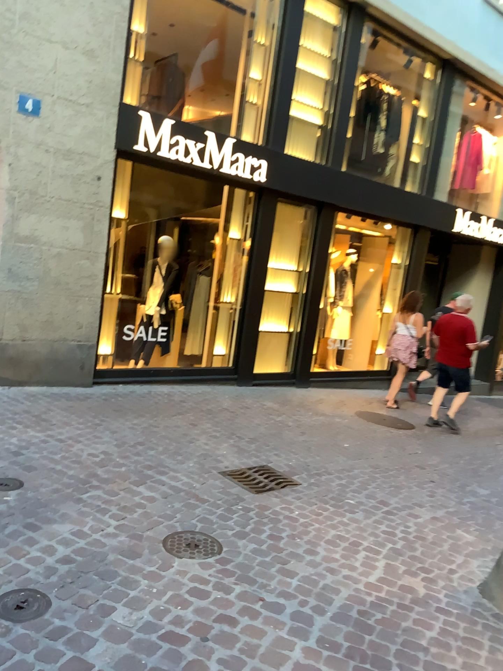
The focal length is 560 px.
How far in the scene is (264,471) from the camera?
13.4 ft

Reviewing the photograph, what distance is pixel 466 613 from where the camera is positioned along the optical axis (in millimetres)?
2469

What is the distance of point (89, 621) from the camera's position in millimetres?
2027

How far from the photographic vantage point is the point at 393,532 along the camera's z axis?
331 centimetres

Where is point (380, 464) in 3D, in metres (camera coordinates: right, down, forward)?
(1.07, 1.13, 4.63)

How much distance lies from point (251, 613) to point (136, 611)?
45 centimetres

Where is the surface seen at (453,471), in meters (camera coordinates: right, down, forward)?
(1.72, 1.22, 4.72)

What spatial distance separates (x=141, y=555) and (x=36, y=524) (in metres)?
0.56

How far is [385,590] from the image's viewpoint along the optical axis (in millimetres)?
2574

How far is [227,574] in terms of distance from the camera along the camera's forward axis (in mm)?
2518

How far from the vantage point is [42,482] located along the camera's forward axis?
3.17 meters

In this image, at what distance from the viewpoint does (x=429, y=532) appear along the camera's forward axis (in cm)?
339

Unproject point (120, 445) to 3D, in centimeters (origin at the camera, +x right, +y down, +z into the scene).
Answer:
(-95, 85, 405)

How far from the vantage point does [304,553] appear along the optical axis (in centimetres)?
285

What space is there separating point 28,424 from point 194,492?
1.48 m
